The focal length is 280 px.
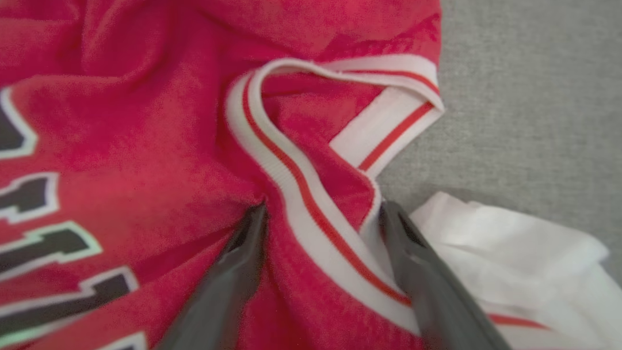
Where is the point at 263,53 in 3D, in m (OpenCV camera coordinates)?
(-0.020, -0.052, 0.120)

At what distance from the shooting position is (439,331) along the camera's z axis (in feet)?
0.206

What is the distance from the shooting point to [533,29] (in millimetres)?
139

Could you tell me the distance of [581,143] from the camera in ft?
0.417

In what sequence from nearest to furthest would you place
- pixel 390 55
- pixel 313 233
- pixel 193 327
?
pixel 193 327 → pixel 313 233 → pixel 390 55

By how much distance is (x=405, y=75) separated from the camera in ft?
0.408

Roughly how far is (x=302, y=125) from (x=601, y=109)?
0.500 ft

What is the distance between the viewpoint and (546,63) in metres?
0.135

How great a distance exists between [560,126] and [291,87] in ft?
0.431

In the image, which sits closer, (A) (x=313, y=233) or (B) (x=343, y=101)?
(A) (x=313, y=233)

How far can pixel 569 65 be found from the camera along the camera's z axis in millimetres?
135

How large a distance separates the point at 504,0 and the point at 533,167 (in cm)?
9.3

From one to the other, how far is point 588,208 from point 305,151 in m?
0.134

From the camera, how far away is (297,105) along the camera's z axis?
121 mm

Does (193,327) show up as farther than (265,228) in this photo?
No

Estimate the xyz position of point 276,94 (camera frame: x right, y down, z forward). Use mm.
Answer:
(-15, -35, 123)

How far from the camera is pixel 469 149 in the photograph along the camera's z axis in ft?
0.417
